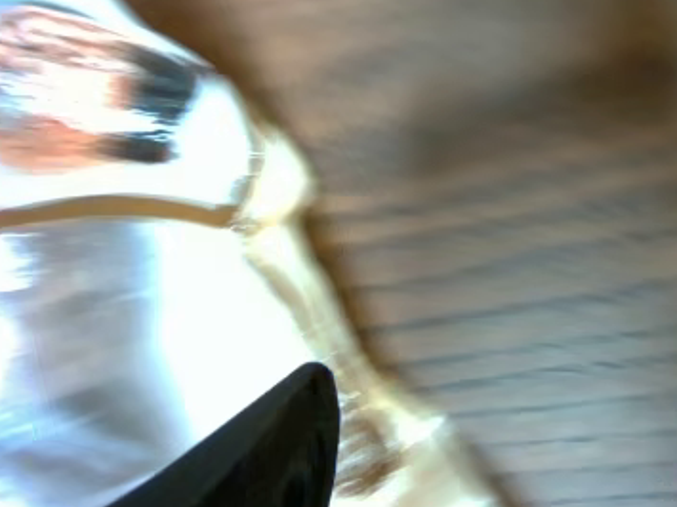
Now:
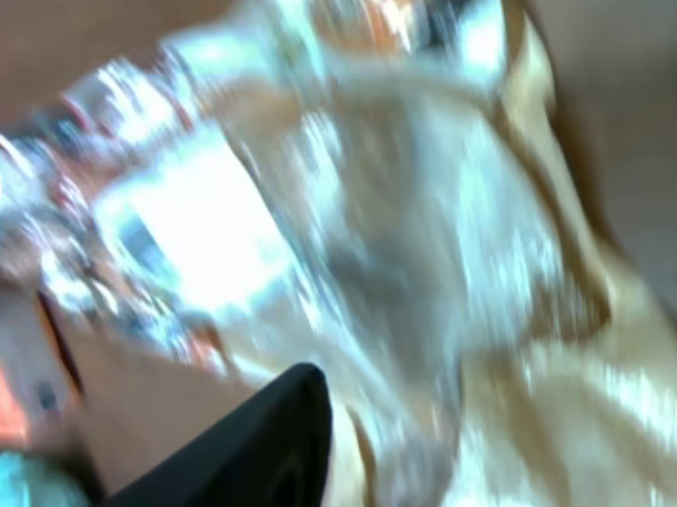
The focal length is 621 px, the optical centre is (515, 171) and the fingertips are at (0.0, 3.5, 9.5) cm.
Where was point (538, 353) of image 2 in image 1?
out of view
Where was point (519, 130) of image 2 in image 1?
[260, 249]
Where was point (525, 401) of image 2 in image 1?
out of view
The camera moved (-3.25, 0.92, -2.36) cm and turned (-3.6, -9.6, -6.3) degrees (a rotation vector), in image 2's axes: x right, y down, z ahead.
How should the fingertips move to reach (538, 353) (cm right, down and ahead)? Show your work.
Match in image 1: out of view, so can't triangulate
Estimated depth ≈ 17.2 cm
Right of the camera = (x - centre x) × depth / focal length = (538 - 515) × 17.2 / 621 = 0.6 cm
Down from the camera = (y - centre y) × depth / focal length = (353 - 171) × 17.2 / 621 = 5.0 cm
From the fingertips = (right, down, depth) - fingertips = (0.6, 5.0, 17.2) - (0.0, 3.5, 9.5) = (0.6, 1.5, 7.7) cm
Between the fingers? no
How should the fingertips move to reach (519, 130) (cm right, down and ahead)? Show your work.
Match in image 1: (260, 249)
Lens distortion: small
With the camera's turn undone = (260, 249) rotated by (3.6, 9.6, 6.3) degrees = (371, 185)
Shift in x = 371 - 519 = -148 px
Pixels from centre = 371 - 515 = -144 px
Depth = (focal length × move right - pixels from centre × move ahead) / shift = (621 × (-3.25) - (-144) × (-2.36)) / (-148) = (-2018.25 - 339.84) / (-148) = -2358.09 / (-148) = 15.9 cm
Right of the camera = (x - centre x) × depth / focal length = (519 - 515) × 15.9 / 621 = 0.1 cm
Down from the camera = (y - centre y) × depth / focal length = (130 - 171) × 15.9 / 621 = -1.0 cm
From the fingertips = (right, down, depth) - fingertips = (0.1, -1.0, 15.9) - (0.0, 3.5, 9.5) = (0.1, -4.5, 6.4) cm
Between the fingers? no
